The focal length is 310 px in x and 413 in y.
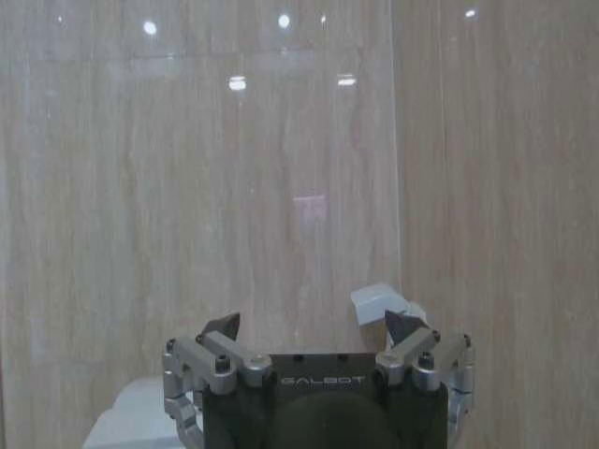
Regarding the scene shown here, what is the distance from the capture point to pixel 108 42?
30.39 inches

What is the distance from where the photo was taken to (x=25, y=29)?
2.540ft

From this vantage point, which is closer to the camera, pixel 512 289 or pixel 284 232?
pixel 512 289

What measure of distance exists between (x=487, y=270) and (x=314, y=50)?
56.6cm

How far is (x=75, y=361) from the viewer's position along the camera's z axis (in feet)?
2.48

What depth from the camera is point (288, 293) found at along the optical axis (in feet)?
2.52

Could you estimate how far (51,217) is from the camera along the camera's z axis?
29.82 inches

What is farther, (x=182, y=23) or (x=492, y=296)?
(x=182, y=23)

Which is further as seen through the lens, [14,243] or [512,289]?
[14,243]

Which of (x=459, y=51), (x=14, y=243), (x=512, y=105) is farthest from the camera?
(x=14, y=243)

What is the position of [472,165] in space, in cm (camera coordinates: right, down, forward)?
(26.2, -7.5, 46.5)

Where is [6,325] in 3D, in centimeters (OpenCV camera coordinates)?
(-74.7, 18.0, 75.3)

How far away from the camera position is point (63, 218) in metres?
0.76

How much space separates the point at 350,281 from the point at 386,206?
170mm

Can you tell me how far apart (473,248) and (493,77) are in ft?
0.61

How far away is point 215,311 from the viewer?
2.505ft

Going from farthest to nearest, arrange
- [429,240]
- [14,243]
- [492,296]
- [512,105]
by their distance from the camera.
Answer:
[14,243] > [429,240] > [492,296] > [512,105]

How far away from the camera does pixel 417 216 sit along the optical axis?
667mm

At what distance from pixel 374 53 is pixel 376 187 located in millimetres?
259

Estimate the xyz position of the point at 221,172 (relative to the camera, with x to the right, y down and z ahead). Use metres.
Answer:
(-0.206, -0.109, 0.762)

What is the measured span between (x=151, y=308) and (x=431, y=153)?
0.71 meters

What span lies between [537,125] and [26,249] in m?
1.06

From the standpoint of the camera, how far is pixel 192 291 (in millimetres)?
764
